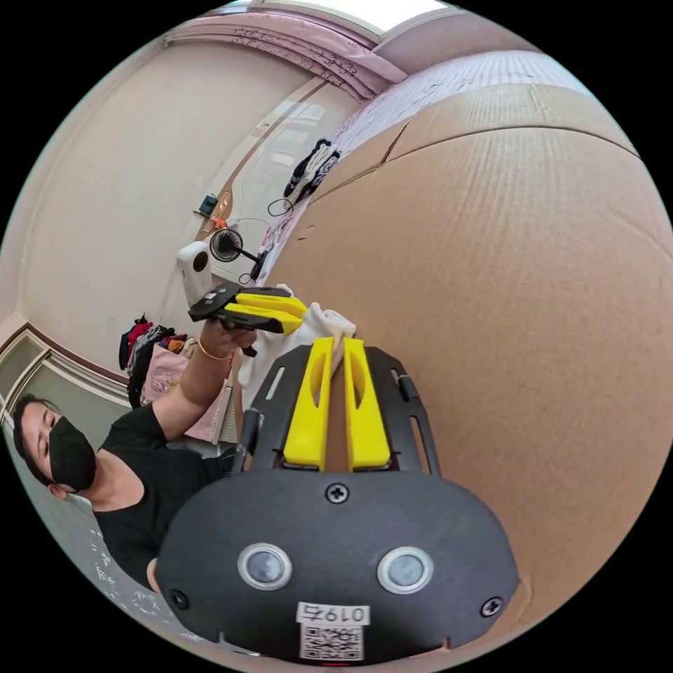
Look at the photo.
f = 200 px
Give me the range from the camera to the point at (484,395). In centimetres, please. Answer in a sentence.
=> Measured from the camera, the point at (484,395) is 14.8 centimeters away.
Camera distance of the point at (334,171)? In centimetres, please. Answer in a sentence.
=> The image puts the point at (334,171) at a depth of 90.8 centimeters.
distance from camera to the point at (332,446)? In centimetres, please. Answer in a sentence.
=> The point at (332,446) has a depth from the camera of 27.6 centimeters.
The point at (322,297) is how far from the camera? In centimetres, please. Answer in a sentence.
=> The distance from the camera to the point at (322,297) is 47.4 centimeters.
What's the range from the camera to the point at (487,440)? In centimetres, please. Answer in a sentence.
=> The camera is separated from the point at (487,440) by 13.1 centimeters.
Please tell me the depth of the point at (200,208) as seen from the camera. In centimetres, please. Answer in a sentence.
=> Relative to the camera, the point at (200,208) sits at a depth of 148.5 centimeters.
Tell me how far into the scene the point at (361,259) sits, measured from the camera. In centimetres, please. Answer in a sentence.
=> In this image, the depth of the point at (361,259) is roughly 38.7 centimeters.
